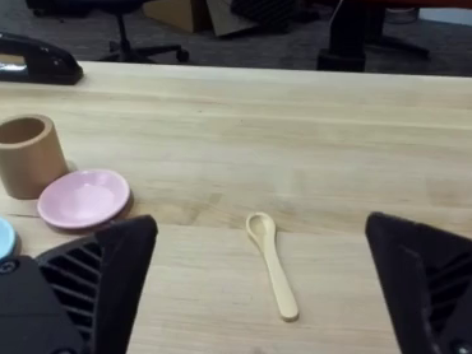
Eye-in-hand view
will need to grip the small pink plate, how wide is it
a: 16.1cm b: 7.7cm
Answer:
b
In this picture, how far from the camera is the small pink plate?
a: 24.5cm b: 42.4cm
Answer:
b
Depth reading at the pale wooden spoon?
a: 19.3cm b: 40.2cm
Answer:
b
